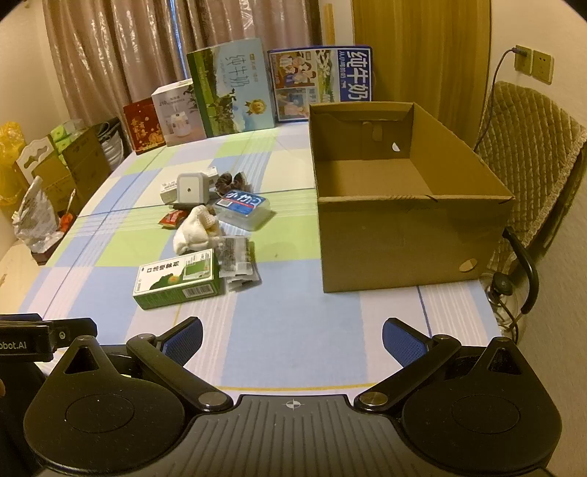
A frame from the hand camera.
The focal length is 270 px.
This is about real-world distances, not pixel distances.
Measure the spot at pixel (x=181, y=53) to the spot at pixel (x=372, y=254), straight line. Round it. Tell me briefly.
~166 cm
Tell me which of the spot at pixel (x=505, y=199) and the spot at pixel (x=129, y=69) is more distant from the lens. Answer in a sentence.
The spot at pixel (x=129, y=69) is further away.
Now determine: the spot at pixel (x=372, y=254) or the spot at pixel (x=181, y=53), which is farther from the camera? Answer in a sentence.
It's the spot at pixel (x=181, y=53).
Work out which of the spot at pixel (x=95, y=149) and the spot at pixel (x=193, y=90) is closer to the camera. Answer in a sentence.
It's the spot at pixel (x=193, y=90).
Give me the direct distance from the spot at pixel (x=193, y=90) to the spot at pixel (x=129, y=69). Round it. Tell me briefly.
118 cm
